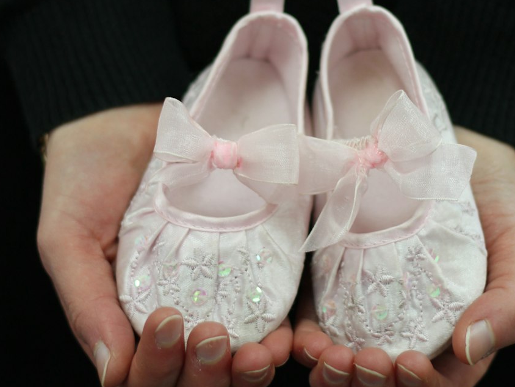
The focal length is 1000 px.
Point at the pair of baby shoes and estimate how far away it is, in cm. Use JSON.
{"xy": [276, 175], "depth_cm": 30.4}
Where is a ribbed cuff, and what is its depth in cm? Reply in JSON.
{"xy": [95, 52], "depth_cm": 35.9}
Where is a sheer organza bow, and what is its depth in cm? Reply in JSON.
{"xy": [389, 154], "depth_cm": 31.0}
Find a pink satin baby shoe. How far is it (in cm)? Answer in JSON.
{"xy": [387, 188], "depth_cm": 32.7}
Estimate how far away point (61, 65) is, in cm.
35.6
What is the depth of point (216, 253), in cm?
30.1
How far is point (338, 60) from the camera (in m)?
0.359
